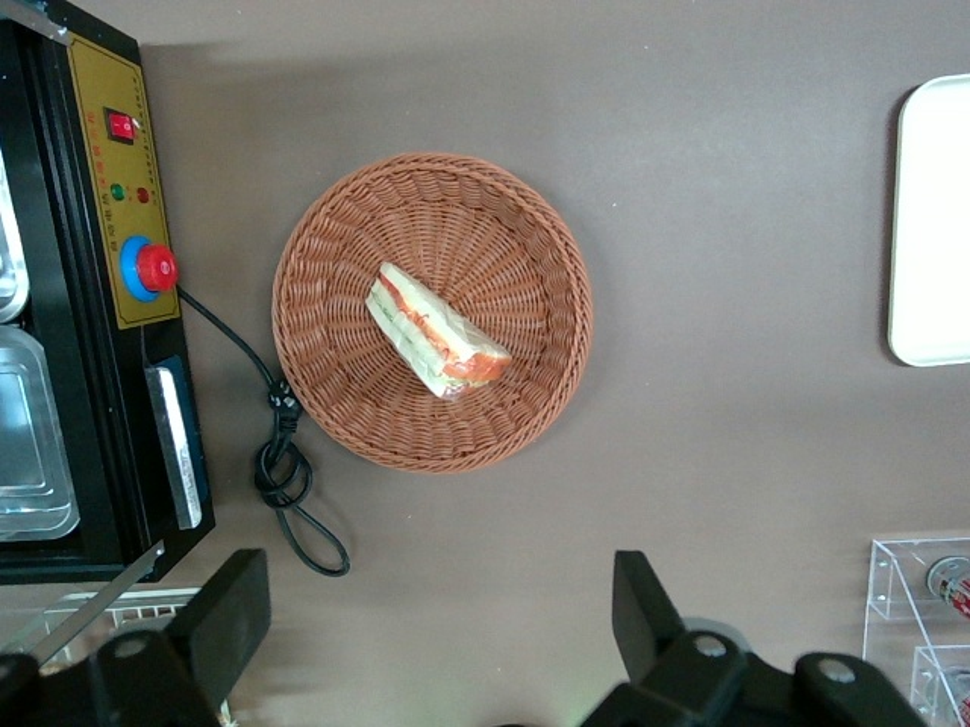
**Rotate the picture 90 degrees anticlockwise: which edge, bottom or top, is the basket @ (332, 229) now closer to? Format: JSON**
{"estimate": "bottom"}

**To centre the basket @ (332, 229) by extending the frame, which side should I extend, right or left? Format: JSON**
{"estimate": "left"}

